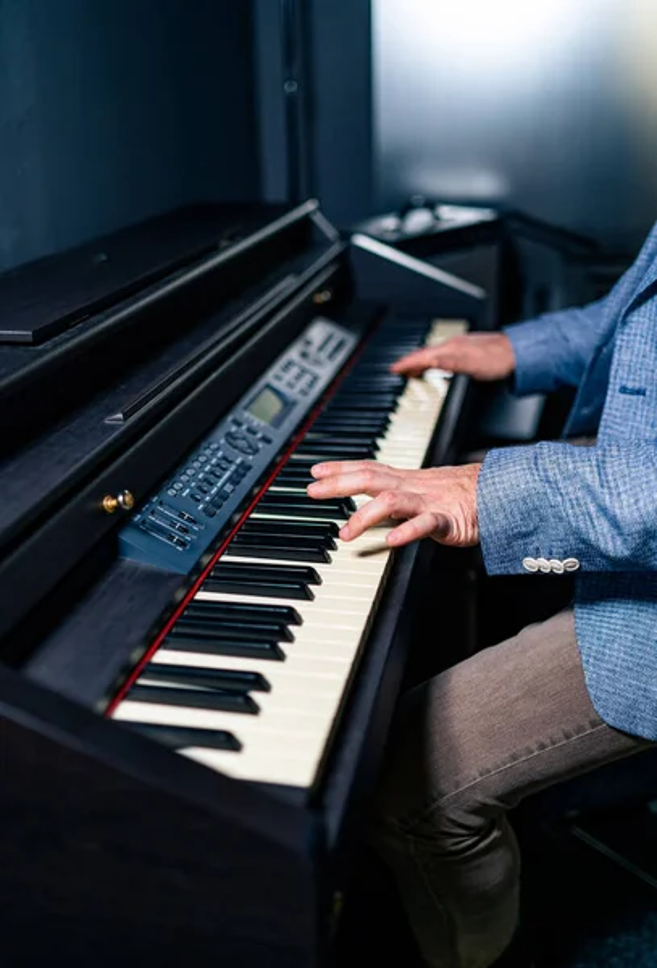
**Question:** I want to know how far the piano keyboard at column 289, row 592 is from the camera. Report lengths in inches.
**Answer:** 58.8

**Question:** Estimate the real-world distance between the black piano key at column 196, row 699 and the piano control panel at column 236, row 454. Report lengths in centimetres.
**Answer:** 47.2

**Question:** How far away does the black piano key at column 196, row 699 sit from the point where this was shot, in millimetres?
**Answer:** 1313

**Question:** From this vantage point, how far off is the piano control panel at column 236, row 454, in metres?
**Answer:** 1.736

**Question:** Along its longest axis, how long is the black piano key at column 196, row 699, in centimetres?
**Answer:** 10.8

